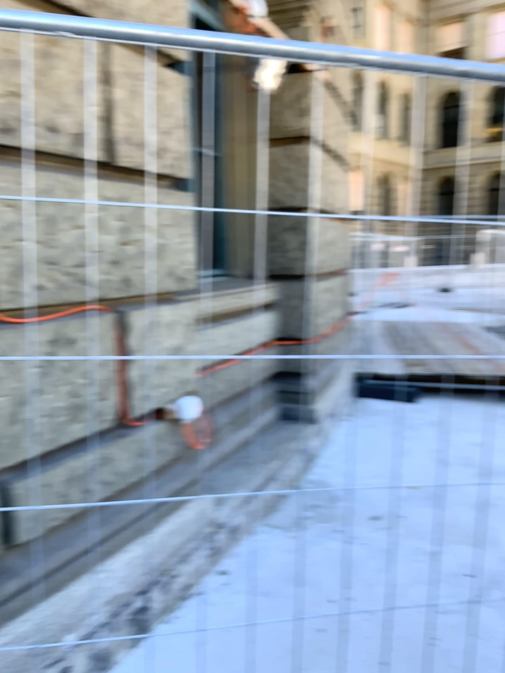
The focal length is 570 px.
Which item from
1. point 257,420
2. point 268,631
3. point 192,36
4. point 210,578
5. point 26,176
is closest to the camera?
point 192,36

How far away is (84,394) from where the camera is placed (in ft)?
6.92

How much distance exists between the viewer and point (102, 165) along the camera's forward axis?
229 centimetres

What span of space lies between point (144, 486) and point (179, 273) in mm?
971

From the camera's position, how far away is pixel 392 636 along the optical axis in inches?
96.0

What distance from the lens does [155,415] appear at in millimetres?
2559

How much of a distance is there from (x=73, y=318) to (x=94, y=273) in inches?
7.6

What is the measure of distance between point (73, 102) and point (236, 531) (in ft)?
7.47

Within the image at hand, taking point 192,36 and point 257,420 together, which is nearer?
point 192,36

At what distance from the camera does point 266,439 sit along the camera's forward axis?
3996mm

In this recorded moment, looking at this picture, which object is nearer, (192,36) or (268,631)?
(192,36)

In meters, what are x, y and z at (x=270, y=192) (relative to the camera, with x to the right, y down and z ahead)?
(0.13, -1.10, 4.38)

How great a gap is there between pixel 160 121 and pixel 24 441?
151cm

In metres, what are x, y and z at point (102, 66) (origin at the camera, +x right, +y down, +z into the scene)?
(-0.57, -1.01, 2.14)

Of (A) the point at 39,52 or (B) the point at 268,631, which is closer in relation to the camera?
(A) the point at 39,52

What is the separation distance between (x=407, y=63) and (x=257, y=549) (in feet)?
8.23

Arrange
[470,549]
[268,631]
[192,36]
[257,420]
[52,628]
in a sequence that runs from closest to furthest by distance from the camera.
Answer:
1. [192,36]
2. [52,628]
3. [268,631]
4. [470,549]
5. [257,420]

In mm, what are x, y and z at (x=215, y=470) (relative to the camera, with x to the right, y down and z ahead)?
(-221, 795, 3309)

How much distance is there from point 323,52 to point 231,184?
3210mm

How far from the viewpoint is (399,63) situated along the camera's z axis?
3.98 feet

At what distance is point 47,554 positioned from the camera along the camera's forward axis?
2.02 meters

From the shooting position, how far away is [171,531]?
2590 millimetres

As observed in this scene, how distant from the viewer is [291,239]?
14.9 ft
